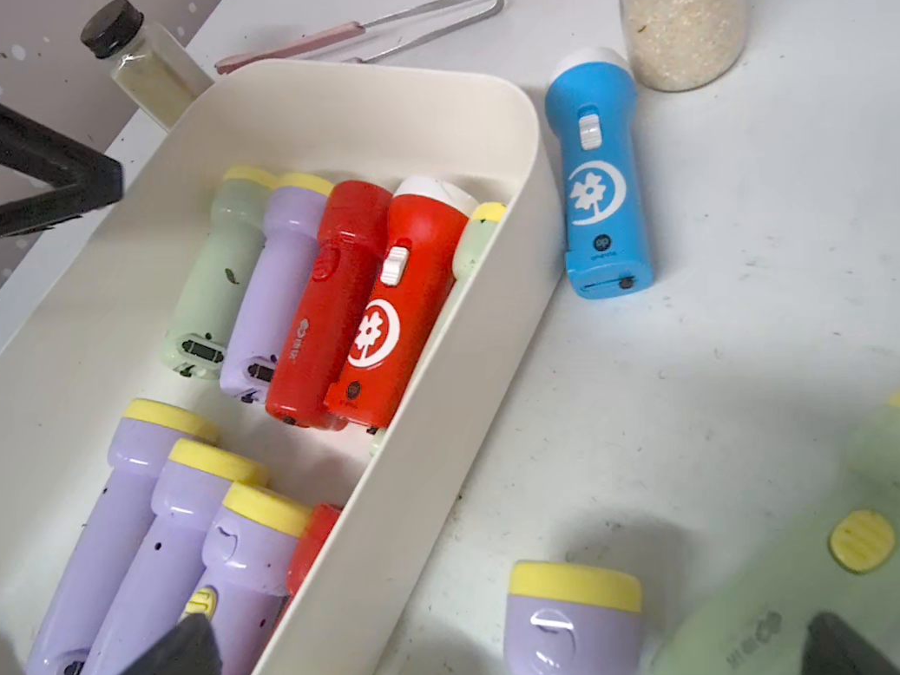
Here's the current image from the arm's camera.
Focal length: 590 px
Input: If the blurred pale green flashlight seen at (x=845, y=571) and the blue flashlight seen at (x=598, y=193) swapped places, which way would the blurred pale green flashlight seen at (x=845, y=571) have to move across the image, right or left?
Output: Left.
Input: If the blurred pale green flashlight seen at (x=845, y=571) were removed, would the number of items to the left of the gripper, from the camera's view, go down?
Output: No.
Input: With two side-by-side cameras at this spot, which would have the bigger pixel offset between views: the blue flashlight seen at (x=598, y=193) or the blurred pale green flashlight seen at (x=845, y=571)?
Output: The blurred pale green flashlight.
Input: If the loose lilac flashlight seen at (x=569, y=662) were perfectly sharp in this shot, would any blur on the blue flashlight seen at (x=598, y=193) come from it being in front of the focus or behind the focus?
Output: Behind the focus.
